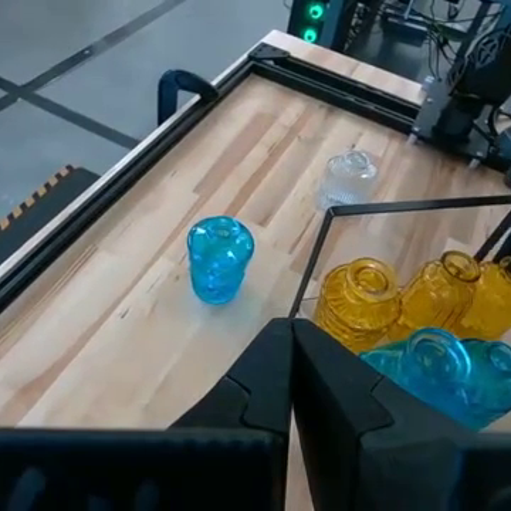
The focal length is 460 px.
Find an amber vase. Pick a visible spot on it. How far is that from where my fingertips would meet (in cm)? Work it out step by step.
Where the fingertips would meet: at (295, 339), depth ≈ 11.0 cm
Amber vase: at (358, 307), depth ≈ 38.6 cm
Ahead = object depth - fingertip depth = 38.6 - 11.0 = 27.6 cm
Right of the fingertips ≈ 7.8 cm
Down from the fingertips ≈ 2.1 cm
Total distance = √(ahead² + right² + down²) = √(27.6² + 7.8² + 2.1²) = 28.8 cm
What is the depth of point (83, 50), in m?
2.450
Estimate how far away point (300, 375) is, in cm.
8.5
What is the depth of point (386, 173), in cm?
71.2
